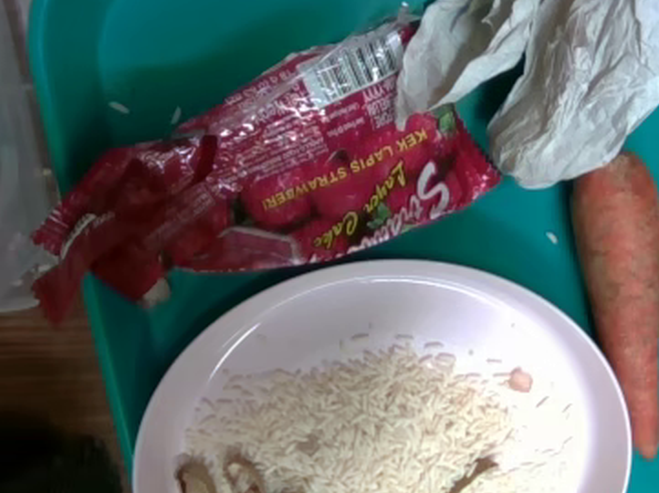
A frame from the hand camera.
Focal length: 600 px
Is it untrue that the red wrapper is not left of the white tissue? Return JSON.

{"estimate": "yes"}

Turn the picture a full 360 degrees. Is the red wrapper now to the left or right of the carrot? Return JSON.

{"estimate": "left"}

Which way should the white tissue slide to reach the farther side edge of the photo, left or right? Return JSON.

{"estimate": "left"}

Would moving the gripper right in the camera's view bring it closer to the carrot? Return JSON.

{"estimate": "yes"}

